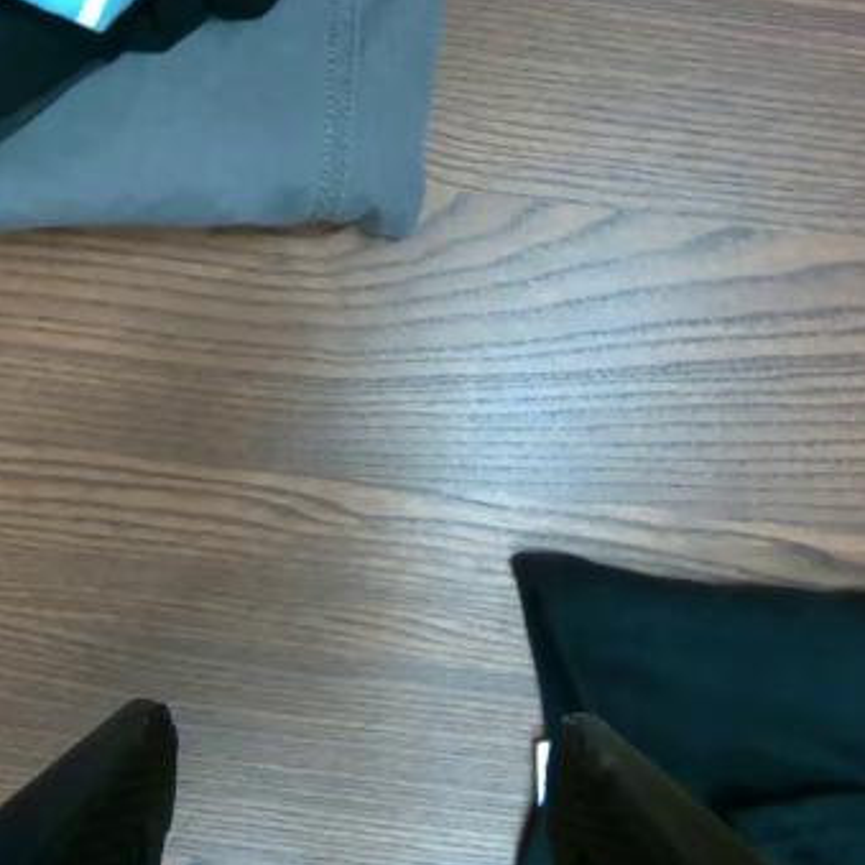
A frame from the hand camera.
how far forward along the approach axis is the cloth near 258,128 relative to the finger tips Approx. 0.226 m.
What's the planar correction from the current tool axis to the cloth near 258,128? Move the gripper 0.036 m left and 0.047 m up.
